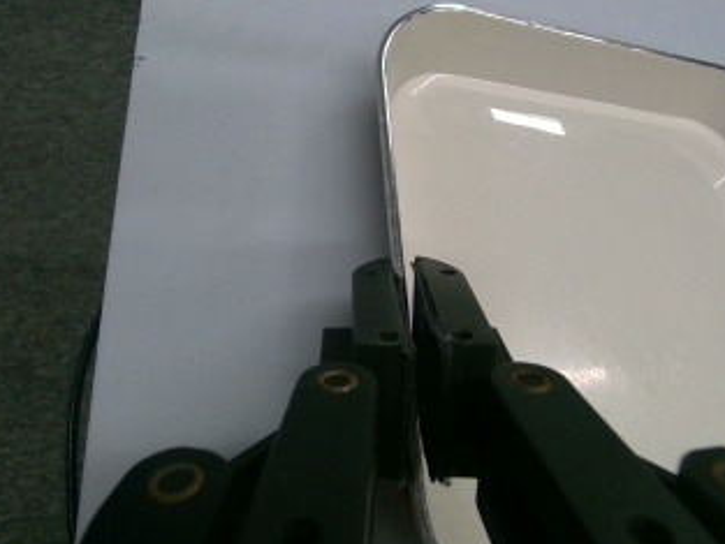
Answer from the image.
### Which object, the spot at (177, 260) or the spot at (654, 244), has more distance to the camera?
the spot at (654, 244)

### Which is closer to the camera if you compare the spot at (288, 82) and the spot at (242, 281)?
the spot at (242, 281)

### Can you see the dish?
yes

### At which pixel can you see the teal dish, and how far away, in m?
not in frame

